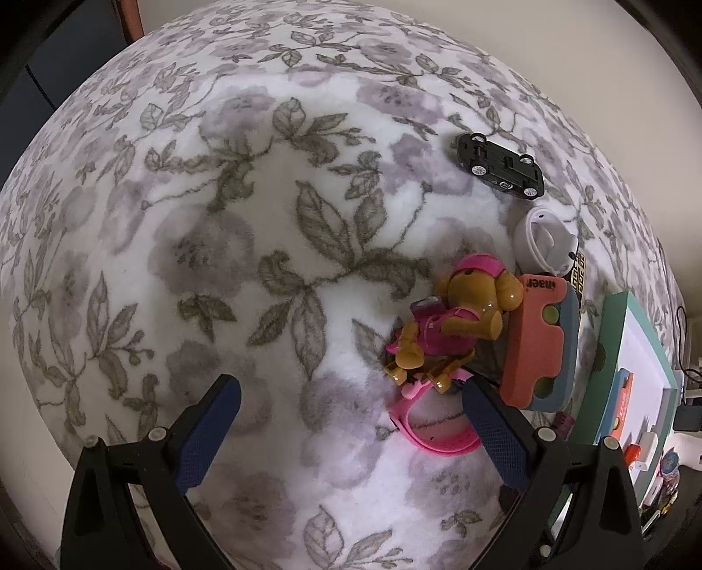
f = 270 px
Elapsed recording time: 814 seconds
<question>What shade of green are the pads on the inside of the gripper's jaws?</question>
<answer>They're dark blue, not green.</answer>
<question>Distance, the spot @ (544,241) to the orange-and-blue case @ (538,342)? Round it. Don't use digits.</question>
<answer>eleven centimetres</answer>
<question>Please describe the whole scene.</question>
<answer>A gripper with two dark jaws and blue pads is held over a soft white surface printed with greyish flowers and leaves. Several small items lie toward the right, including a brown toy figure in pink, a small vehicle, a pink band and a two-coloured case. A tray with more items in it sits at the right edge.</answer>
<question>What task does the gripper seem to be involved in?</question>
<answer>It seems to be picking up or sorting small toys and other items on a bed-like surface.</answer>
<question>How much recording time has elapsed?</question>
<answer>The elapsed recording time is 814 seconds.</answer>
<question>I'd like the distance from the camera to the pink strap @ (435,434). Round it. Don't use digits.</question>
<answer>thirteen centimetres</answer>
